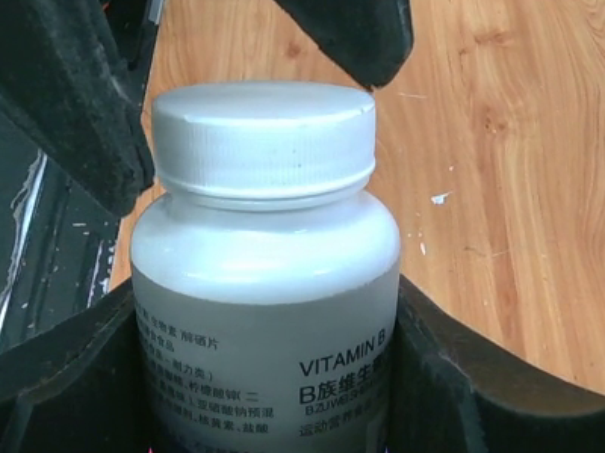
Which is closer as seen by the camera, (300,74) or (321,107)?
(321,107)

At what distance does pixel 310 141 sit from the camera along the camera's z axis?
0.09m

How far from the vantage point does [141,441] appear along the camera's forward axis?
0.395 feet

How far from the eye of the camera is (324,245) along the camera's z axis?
0.305 ft

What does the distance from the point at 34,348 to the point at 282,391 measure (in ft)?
0.13

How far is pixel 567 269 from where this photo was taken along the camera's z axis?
40.5cm

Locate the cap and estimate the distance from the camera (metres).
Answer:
(262, 139), 0.086 metres

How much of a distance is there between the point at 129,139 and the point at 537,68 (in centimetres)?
47.6

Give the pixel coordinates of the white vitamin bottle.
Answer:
(265, 373)

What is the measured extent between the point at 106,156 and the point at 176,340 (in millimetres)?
35

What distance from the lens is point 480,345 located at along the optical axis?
9.5 cm

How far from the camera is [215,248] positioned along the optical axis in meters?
0.09

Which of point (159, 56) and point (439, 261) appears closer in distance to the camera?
point (439, 261)

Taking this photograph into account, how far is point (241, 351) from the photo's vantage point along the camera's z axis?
93 millimetres

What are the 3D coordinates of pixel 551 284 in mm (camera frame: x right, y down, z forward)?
(169, 39, 400)

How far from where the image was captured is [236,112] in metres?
0.09

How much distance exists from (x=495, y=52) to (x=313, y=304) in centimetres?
45.7

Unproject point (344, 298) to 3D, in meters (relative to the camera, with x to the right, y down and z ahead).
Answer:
(0.007, 0.011, 0.094)

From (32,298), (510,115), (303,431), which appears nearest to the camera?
(303,431)
